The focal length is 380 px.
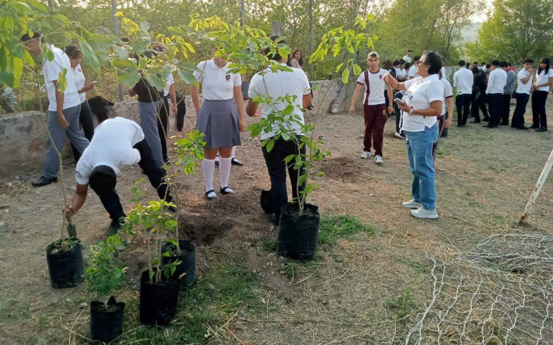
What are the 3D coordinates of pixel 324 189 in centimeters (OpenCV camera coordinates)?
(60, 22, 476)

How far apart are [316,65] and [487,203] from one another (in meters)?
7.54

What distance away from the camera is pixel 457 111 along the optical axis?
9.66 meters

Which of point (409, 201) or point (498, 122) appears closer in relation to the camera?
point (409, 201)

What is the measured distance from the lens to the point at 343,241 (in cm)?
342

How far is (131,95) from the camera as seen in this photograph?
517 centimetres

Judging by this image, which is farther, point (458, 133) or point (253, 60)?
point (458, 133)

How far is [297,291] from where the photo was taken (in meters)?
2.74

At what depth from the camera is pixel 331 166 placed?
5.80 meters

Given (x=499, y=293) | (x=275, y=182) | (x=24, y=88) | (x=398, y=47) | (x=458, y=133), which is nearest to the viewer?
(x=499, y=293)

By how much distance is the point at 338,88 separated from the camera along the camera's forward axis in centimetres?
1073

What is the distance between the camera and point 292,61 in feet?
26.5

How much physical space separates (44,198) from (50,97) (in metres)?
1.21

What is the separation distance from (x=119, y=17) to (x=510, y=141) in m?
7.83

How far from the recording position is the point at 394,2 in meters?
24.5

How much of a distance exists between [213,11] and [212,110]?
415cm

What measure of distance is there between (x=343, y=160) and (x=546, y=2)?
23687 millimetres

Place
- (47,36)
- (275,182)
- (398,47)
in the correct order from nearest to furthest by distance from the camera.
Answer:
(47,36) < (275,182) < (398,47)

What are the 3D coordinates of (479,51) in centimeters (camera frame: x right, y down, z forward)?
(1317, -786, 2464)

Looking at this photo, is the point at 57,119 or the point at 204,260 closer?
the point at 204,260

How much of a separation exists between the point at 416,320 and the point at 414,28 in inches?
1007

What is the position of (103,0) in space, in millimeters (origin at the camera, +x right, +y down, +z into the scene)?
(-2823, -2807, 6195)

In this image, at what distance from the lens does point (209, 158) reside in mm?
4180
